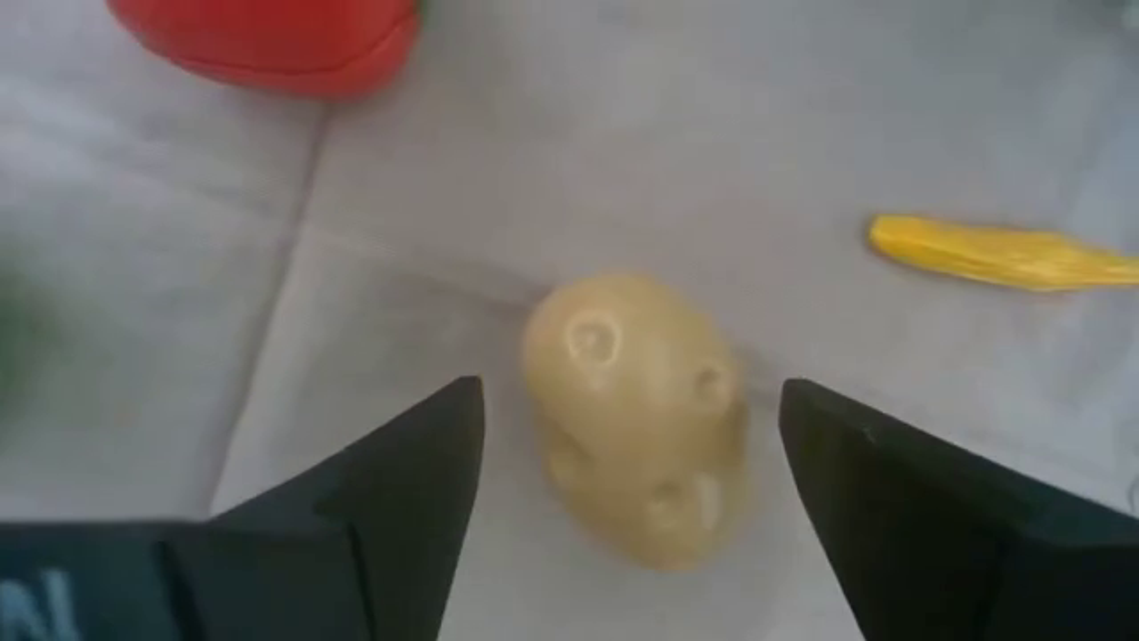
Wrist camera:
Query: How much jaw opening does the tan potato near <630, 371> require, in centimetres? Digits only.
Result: 4.0
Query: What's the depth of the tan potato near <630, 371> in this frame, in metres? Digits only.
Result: 0.107
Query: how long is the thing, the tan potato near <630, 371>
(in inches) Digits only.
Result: 2.4
